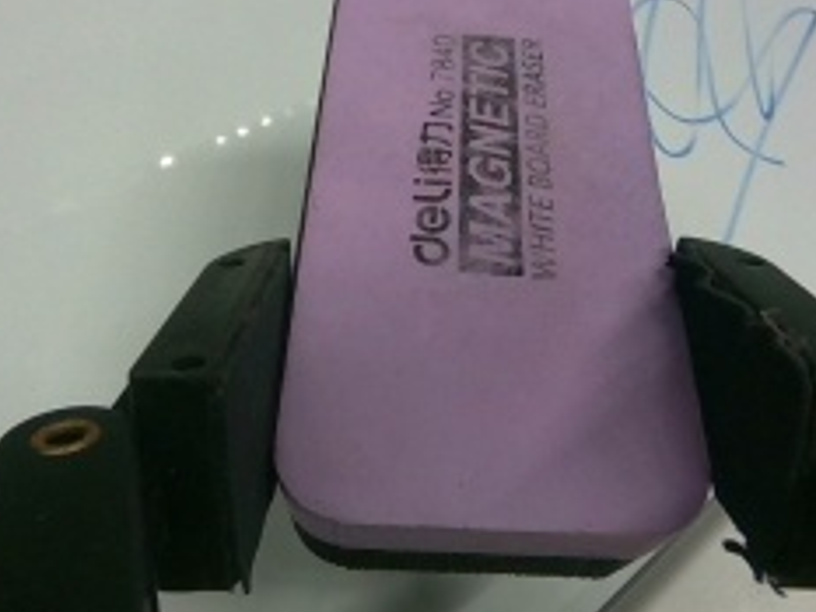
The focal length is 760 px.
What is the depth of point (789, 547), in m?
0.074
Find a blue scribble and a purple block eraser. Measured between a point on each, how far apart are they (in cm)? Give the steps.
Blue scribble: pixel (702, 36), depth ≈ 24.5 cm
Purple block eraser: pixel (488, 435), depth ≈ 8.5 cm
Offset in the image plane ≈ 12.8 cm
Depth offset = 24.5 − 8.5 = 16.0 cm
Distance = √(offset in the image plane² + depth offset²) = √(12.8² + 16.0²) = 20.5 cm
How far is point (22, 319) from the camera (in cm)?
15.7
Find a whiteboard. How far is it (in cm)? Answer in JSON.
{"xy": [15, 127], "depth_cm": 18.6}
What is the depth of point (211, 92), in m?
0.202
